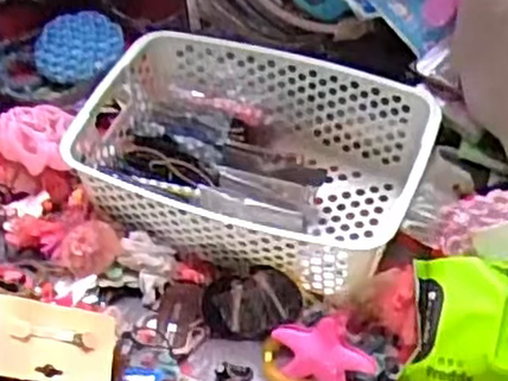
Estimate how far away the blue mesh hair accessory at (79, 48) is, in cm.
87.6
